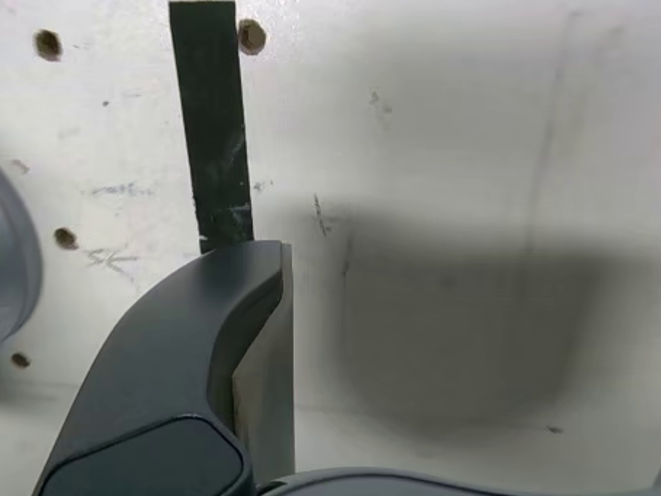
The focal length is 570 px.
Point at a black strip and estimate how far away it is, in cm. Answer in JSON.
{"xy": [211, 122], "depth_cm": 17.2}
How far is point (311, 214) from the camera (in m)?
0.183
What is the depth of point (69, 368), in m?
0.239
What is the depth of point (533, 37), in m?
0.145
